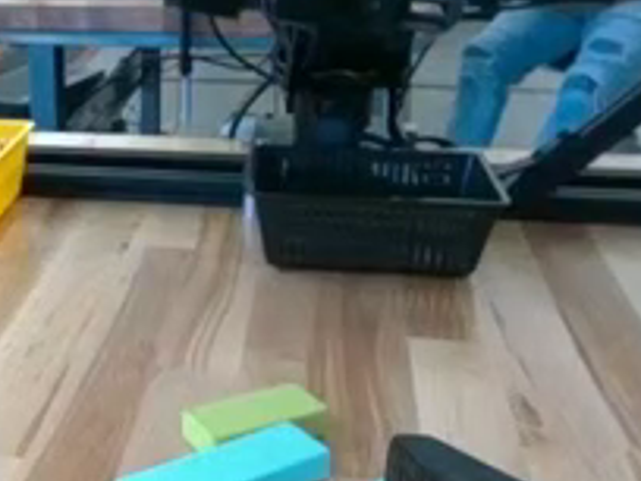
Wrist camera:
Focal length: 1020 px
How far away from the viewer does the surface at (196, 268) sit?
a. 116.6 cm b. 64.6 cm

b

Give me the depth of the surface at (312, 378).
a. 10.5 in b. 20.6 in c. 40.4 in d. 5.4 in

b

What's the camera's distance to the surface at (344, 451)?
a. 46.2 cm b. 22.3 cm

a

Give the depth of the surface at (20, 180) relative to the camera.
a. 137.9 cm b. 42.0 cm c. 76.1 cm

c

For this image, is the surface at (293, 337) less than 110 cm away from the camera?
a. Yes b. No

a

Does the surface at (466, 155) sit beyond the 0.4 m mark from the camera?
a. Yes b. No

a

